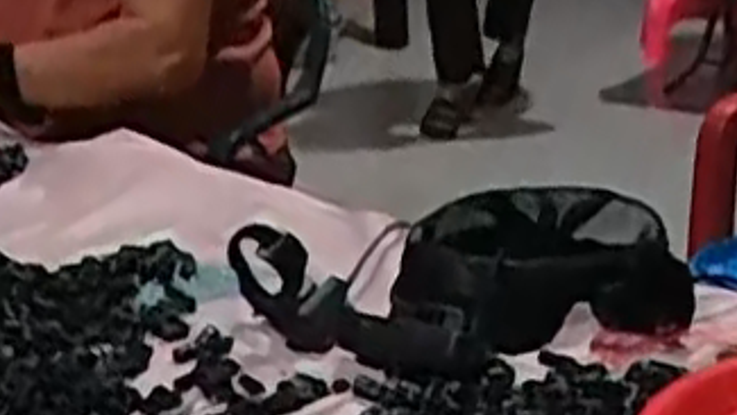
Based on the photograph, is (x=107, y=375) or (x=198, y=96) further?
(x=198, y=96)

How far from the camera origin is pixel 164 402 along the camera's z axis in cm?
86.8

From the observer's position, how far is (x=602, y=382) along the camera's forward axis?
0.824m

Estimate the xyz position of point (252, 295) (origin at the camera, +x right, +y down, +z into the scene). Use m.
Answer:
(-0.087, 0.067, 0.970)

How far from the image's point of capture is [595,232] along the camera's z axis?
107.1 cm

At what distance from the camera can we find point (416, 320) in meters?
0.860

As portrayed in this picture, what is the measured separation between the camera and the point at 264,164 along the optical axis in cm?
157.4

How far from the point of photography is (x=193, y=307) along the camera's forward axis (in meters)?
0.999

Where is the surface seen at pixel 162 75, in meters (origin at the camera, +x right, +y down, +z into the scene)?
(-0.229, -0.146, 1.452)

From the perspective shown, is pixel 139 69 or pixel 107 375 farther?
pixel 139 69

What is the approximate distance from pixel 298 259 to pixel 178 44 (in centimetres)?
56.1

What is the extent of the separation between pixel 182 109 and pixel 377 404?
735mm

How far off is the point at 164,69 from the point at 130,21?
0.069 m

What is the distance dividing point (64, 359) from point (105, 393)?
55 mm

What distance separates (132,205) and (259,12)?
498 mm

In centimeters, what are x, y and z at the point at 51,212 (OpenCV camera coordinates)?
(-30.9, 0.5, 127.0)

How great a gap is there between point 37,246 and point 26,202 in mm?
59

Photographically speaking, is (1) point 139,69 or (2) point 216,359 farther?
(1) point 139,69

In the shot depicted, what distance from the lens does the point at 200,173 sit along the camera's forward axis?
127.6 centimetres

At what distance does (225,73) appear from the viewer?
149.3 centimetres

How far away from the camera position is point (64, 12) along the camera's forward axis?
1545mm
